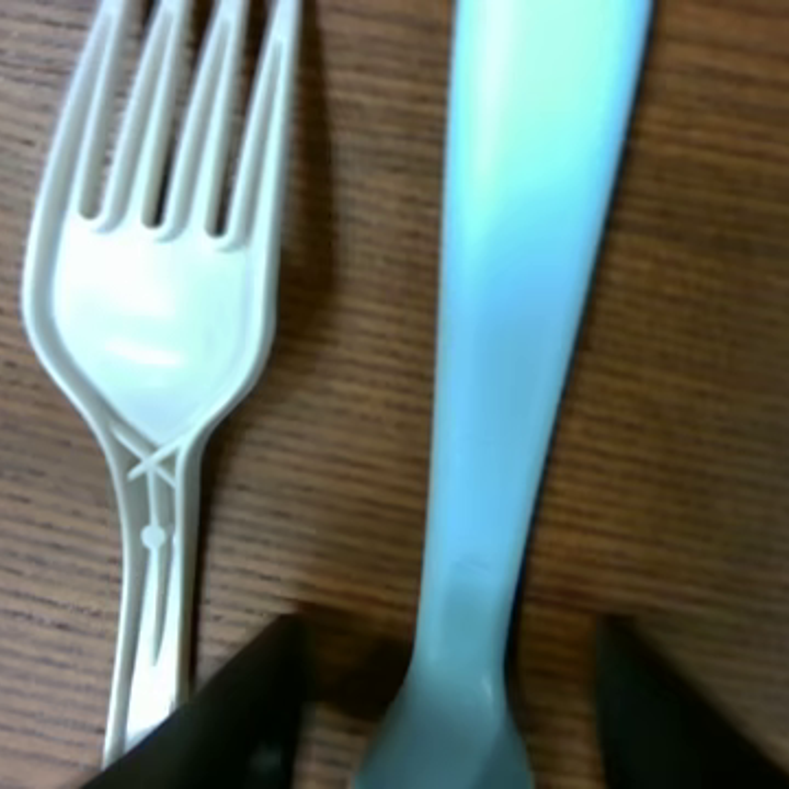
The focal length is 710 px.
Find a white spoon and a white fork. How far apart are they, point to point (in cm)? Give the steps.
White spoon: at (546, 53), depth ≈ 8.0 cm
White fork: at (152, 275), depth ≈ 8.1 cm
Offset in the image plane ≈ 5.1 cm
Depth offset = 8.1 - 8.0 = 0.1 cm
Total distance = √(offset in the image plane² + depth offset²) = √(5.1² + 0.1²) = 5.1 cm
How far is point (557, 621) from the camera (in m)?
0.099
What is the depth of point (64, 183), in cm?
8.2
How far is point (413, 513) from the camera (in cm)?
9.6
